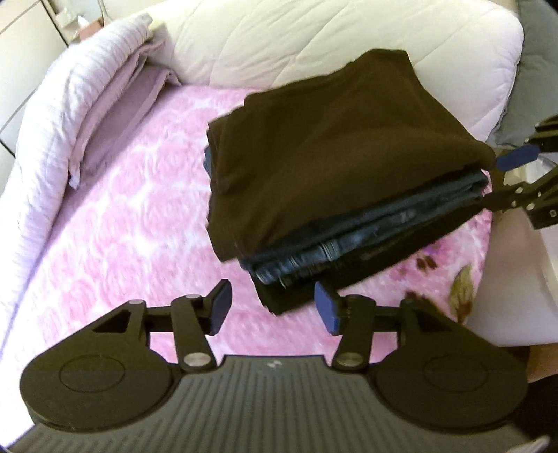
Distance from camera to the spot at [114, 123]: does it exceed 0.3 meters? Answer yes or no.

yes

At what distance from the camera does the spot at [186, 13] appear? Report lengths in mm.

417 millimeters

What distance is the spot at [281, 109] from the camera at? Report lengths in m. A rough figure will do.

0.29 meters

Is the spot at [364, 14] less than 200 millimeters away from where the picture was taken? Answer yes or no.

no

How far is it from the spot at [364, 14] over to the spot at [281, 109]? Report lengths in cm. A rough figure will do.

25 centimeters

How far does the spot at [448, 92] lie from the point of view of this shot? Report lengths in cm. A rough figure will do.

31 centimeters

